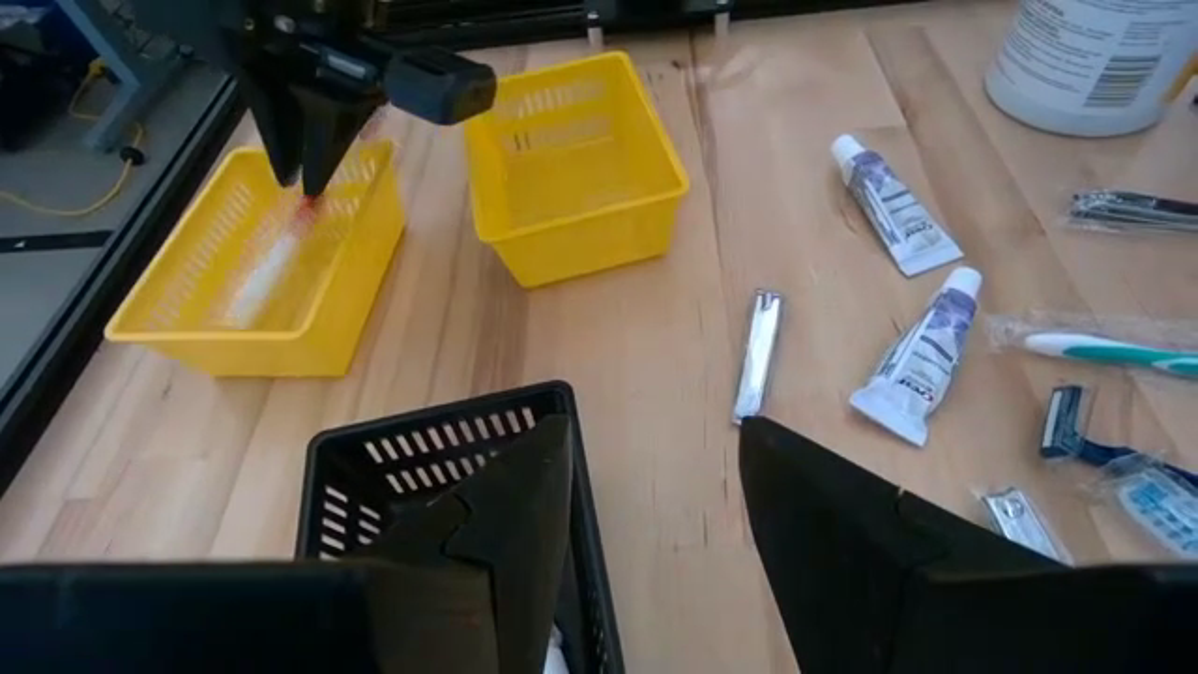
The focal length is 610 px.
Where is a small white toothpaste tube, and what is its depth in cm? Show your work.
Location: (921, 246)
Endpoints: (871, 220), (909, 190)
Span in pixels = √((909 - 871)² + (220 - 190)²) = 48 px
True span ≈ 2.8 cm
Depth = focal length · true span / span in pixels = 610 · 2.8 / 48 = 35.6 cm
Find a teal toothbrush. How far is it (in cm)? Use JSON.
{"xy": [1067, 345], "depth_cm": 28.6}
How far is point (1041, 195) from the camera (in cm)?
35.6
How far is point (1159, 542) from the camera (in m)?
0.239
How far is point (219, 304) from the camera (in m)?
0.361
